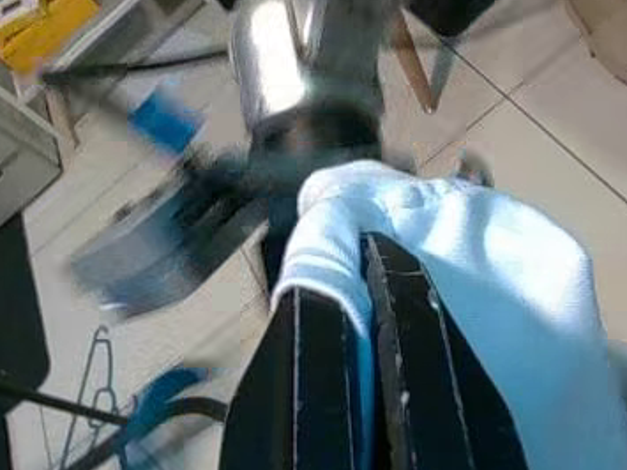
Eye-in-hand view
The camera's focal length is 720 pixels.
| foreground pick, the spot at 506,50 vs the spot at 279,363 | The spot at 279,363 |
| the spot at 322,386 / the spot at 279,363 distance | 6 mm |
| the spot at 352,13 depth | 300 mm |
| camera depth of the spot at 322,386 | 75 mm |
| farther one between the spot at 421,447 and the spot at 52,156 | The spot at 52,156 |
